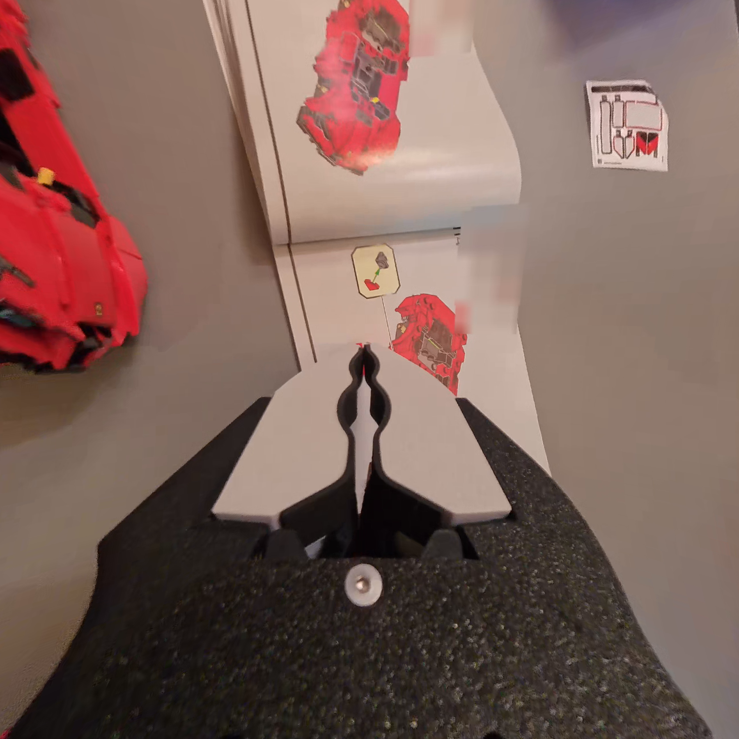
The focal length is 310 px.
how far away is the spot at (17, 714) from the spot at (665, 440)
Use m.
0.357 meters
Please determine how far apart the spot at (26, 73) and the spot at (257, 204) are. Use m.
0.085 meters
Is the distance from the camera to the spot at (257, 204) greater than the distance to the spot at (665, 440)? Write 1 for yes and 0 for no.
0
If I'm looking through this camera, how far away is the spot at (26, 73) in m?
0.113 meters
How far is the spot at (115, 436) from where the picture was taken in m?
0.131 meters
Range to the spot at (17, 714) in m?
0.121 meters
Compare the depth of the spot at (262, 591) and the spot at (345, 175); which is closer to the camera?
the spot at (262, 591)
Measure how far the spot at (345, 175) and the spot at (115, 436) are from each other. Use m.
0.147 meters
